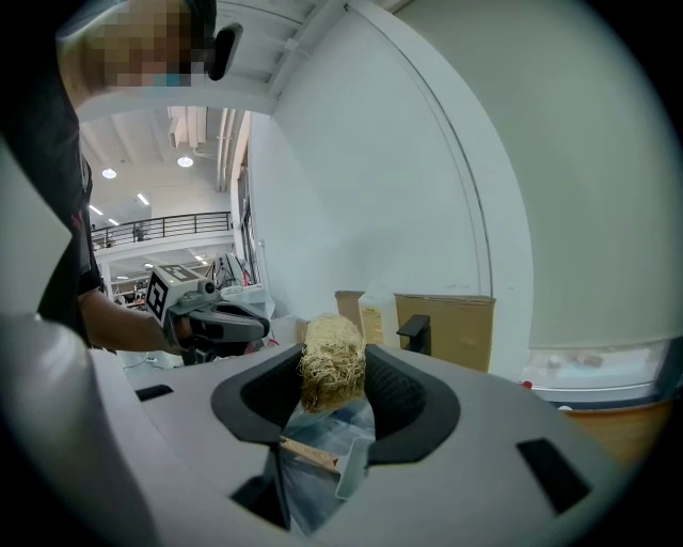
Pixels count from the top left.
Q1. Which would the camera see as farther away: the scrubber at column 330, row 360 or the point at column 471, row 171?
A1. That's the point at column 471, row 171.

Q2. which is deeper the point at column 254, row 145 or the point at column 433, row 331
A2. The farther one is the point at column 254, row 145.

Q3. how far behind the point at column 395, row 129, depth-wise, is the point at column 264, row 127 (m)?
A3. I'd say 1.031 metres.

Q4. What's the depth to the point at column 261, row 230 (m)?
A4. Estimated at 1.729 metres.

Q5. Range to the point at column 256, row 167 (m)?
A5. Its depth is about 1.747 metres.

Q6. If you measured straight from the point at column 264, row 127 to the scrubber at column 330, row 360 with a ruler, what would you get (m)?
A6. Roughly 2.365 metres in a straight line.

